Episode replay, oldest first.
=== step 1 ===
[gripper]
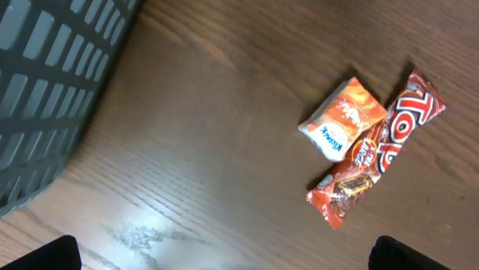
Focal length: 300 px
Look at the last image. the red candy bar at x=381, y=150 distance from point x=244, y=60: 169 mm
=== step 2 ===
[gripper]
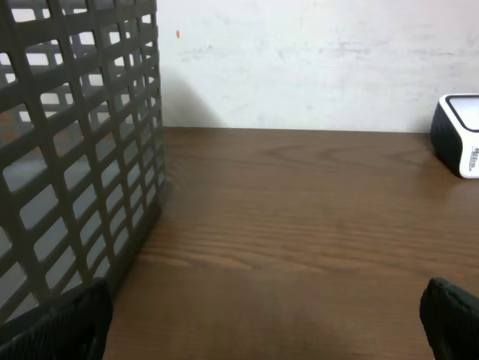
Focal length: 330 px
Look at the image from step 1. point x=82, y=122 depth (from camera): 293 mm
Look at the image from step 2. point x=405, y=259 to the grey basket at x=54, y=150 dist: 319 mm
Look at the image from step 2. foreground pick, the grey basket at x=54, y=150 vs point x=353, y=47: The grey basket at x=54, y=150
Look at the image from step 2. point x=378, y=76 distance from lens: 529 mm
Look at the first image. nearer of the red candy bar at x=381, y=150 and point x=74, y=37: Point x=74, y=37
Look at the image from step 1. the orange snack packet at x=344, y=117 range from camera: 304 mm
